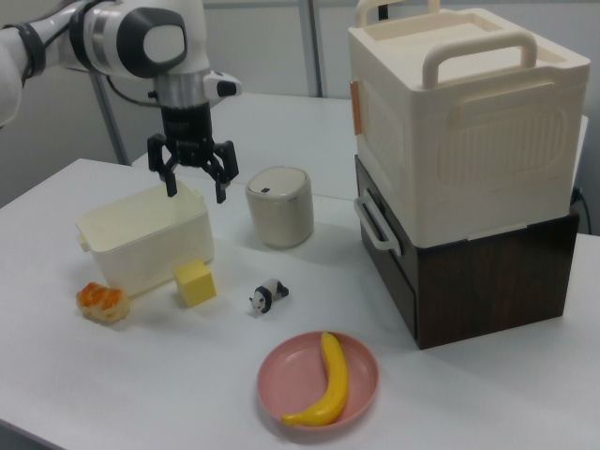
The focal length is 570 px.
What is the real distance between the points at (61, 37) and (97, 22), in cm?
6.4
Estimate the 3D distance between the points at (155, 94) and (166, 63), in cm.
10.1
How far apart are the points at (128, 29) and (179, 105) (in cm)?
15.8
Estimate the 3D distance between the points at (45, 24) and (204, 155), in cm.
28.5
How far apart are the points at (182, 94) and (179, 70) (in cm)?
3.4
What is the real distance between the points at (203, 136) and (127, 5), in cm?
22.1
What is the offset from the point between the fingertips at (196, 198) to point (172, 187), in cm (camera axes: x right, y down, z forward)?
-4.2, -1.9, 0.2
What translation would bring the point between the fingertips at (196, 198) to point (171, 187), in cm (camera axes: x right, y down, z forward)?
-4.3, -1.9, -0.1
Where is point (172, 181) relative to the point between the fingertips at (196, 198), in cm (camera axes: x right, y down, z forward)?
-4.0, -2.9, 0.3
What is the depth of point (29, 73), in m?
0.73
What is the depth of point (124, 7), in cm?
73.4
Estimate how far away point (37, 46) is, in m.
0.73
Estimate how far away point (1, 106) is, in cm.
58.8
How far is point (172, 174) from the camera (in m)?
0.96
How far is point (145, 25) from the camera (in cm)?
72.4
